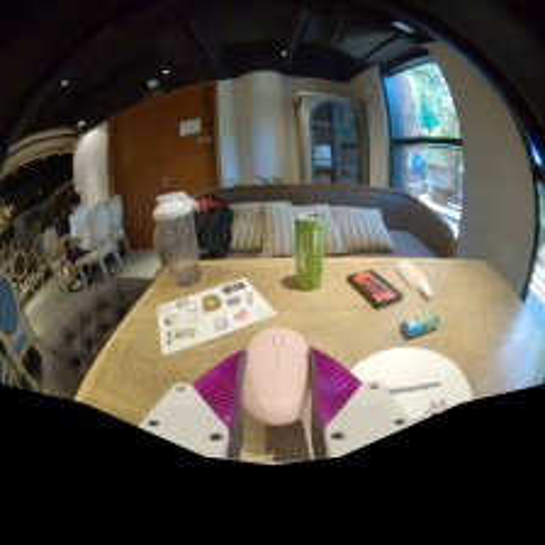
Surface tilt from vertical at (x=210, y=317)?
88 degrees.
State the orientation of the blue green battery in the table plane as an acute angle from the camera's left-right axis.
4 degrees.
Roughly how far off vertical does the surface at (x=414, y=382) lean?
89 degrees.
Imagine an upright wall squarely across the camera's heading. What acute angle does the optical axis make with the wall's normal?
29 degrees.
